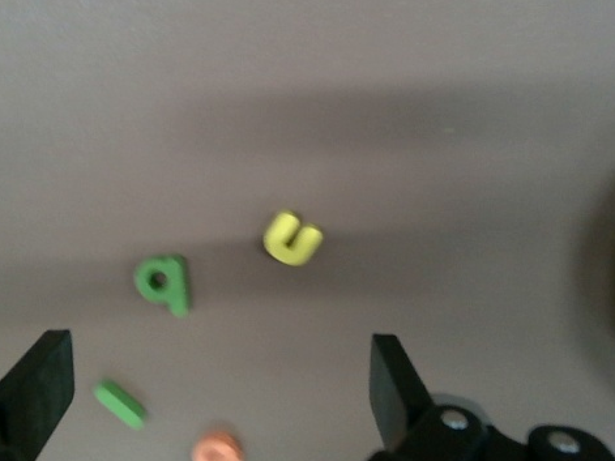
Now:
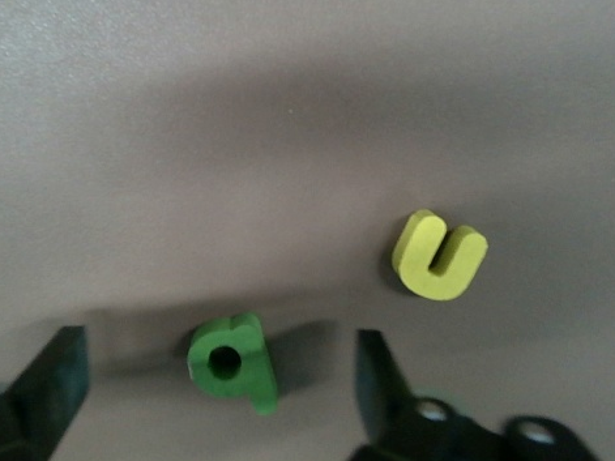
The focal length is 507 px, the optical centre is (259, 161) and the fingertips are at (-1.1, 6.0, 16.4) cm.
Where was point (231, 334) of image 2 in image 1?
[164, 266]
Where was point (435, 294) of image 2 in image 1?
[287, 260]
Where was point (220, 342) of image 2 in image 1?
[156, 269]
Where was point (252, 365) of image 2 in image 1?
[175, 285]
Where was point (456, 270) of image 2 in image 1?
[302, 249]
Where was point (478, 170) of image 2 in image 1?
[323, 192]
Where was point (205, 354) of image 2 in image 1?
[146, 274]
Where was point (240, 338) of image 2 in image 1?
[170, 269]
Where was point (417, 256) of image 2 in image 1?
[278, 237]
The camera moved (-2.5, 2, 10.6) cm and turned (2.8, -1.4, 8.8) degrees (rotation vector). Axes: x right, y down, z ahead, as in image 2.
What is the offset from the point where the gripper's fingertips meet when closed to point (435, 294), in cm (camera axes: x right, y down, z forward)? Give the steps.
Match in image 1: (287, 260)
Lens distortion: small
Without the rotation = (287, 260) rotated by (-2.8, 1.4, -8.8) degrees = (317, 280)
Shift in x = 317 - 435 = -118 px
Pixels from centre = 317 - 259 = 58 px
Depth = (focal length * move right - pixels from centre * move ahead) / shift = (507 * (-2.5) - 58 * 10.6) / (-118) = (-1267.5 - 614.8) / (-118) = -1882.3 / (-118) = 16.0 cm
Right of the camera = (x - centre x) * depth / focal length = (435 - 259) * 16.0 / 507 = 5.6 cm
Down from the camera = (y - centre y) * depth / focal length = (294 - 161) * 16.0 / 507 = 4.2 cm
Offset = (right, down, depth) - fingertips = (5.6, 4.2, 16.0) - (-1.1, 6.0, 16.4) = (6.7, -1.8, -0.4) cm
If I closed now, would that point be between the fingertips? no
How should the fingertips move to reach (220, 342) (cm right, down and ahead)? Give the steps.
Match in image 1: (156, 269)
Lens distortion: small
Without the rotation = (156, 269) rotated by (-2.8, 1.4, -8.8) degrees = (187, 308)
Shift in y = 308 - 342 = -34 px
Pixels from centre = 308 - 161 = 147 px
Depth = (focal length * move down - pixels from centre * move ahead) / shift = (507 * 2 - 147 * 10.6) / (-34) = (1014 - 1558.2) / (-34) = -544.2 / (-34) = 16.0 cm
Right of the camera = (x - centre x) * depth / focal length = (220 - 259) * 16.0 / 507 = -1.2 cm
Down from the camera = (y - centre y) * depth / focal length = (342 - 161) * 16.0 / 507 = 5.7 cm
Offset = (right, down, depth) - fingertips = (-1.2, 5.7, 16.0) - (-1.1, 6.0, 16.4) = (-0.1, -0.3, -0.4) cm
If I closed now, would that point be between the fingertips? yes
